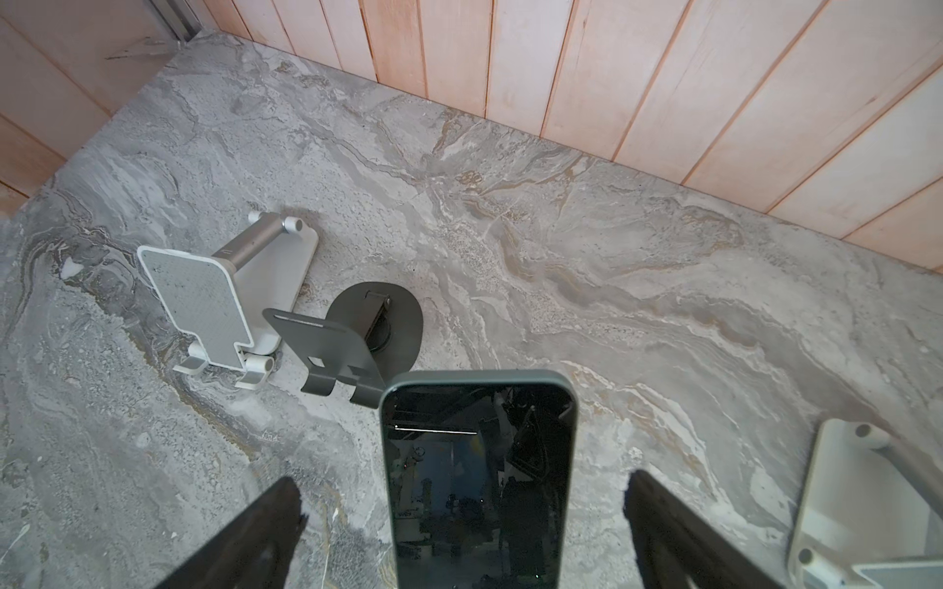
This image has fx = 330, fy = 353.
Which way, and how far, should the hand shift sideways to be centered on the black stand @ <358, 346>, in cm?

left 5.6 cm

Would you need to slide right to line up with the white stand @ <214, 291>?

no

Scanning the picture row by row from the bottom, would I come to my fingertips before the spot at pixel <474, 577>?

no

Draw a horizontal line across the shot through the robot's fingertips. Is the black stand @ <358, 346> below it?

no

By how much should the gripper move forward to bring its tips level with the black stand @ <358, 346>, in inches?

3.8 in

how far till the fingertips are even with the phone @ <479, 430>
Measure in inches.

1.1 in

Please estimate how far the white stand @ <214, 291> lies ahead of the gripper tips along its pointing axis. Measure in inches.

5.4 in

